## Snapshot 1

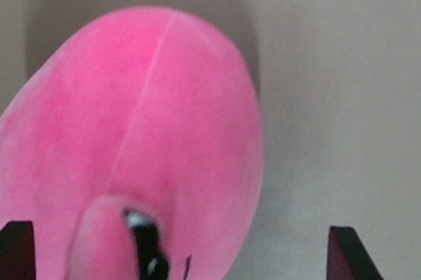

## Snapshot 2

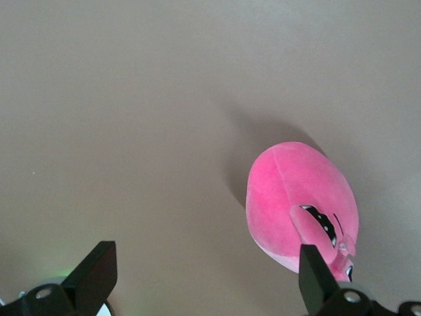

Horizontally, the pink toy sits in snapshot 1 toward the left.
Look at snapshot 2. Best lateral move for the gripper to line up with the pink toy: right.
